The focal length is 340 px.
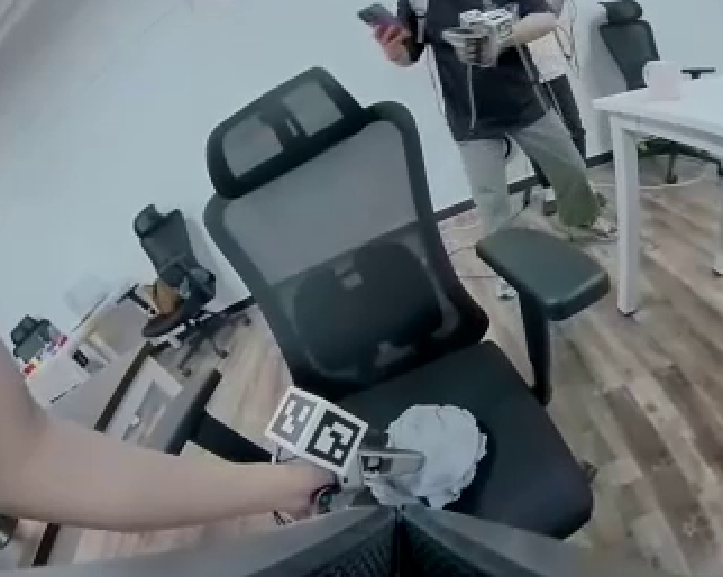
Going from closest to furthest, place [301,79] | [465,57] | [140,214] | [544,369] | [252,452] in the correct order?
1. [544,369]
2. [252,452]
3. [301,79]
4. [465,57]
5. [140,214]

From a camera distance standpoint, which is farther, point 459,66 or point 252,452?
point 459,66

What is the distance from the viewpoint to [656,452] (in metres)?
0.645

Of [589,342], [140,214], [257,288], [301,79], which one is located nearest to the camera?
[301,79]

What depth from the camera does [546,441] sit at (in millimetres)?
428

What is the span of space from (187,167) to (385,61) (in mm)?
1504

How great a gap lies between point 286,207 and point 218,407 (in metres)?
1.454

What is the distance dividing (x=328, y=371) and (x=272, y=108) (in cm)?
61.3

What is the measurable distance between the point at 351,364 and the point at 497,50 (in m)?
1.030

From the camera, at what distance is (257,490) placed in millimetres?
313

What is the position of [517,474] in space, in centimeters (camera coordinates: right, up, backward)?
(22.6, -27.0, -41.5)

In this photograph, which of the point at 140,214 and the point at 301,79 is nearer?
the point at 301,79

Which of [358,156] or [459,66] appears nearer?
[358,156]

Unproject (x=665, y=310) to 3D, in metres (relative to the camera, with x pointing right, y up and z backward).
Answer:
(1.133, -0.043, -0.985)

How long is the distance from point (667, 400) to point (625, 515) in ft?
1.287

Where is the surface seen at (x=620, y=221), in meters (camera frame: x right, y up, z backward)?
(0.821, 0.248, -0.919)

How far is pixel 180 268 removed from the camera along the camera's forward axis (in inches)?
90.14

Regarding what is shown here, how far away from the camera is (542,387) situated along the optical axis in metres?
0.547

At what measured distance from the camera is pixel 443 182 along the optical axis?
2.402m

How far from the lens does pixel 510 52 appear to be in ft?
3.246

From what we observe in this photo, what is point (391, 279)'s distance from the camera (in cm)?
74.7

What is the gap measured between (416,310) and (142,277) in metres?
2.761

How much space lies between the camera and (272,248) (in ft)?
2.582
